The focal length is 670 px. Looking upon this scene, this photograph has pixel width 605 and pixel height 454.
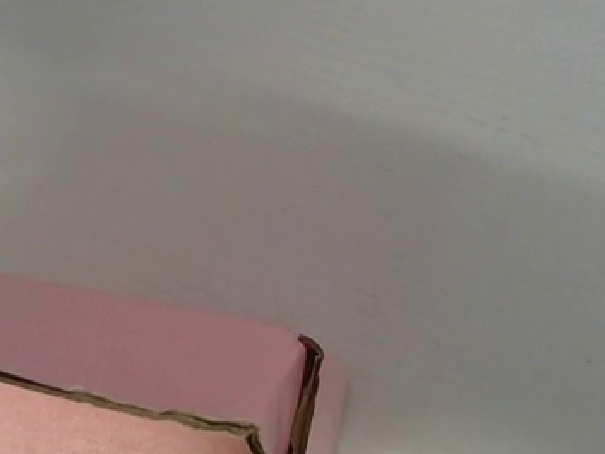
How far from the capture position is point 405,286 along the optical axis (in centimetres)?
20.0

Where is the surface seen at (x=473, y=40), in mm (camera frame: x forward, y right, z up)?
(220, 53, 57)

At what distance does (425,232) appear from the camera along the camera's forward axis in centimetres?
20.4

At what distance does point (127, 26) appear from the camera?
9.22 inches

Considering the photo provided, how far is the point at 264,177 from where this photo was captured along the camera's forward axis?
0.214 m

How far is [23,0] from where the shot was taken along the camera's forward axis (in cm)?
24.2

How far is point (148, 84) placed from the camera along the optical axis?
0.227 meters

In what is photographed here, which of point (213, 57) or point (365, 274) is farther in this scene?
point (213, 57)

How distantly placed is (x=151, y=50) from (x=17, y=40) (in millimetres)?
51

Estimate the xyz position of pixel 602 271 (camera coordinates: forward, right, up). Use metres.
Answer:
(0.196, 0.084, -0.013)

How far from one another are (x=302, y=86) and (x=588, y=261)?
10.1cm

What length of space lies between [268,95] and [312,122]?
0.058 feet

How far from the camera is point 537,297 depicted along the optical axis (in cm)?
19.5

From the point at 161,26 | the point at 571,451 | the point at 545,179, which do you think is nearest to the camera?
the point at 571,451

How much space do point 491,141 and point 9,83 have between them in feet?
0.534

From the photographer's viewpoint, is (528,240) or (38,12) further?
(38,12)

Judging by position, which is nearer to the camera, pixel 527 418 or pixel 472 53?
pixel 527 418

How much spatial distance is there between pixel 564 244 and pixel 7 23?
20.1cm

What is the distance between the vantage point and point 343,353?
0.196 meters

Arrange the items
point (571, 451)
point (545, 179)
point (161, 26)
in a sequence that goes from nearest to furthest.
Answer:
1. point (571, 451)
2. point (545, 179)
3. point (161, 26)

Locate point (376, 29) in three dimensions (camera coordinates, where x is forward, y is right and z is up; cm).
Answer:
(22.4, 2.3, 6.2)

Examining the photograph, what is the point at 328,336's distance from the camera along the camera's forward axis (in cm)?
19.8

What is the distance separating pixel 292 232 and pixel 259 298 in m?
0.023
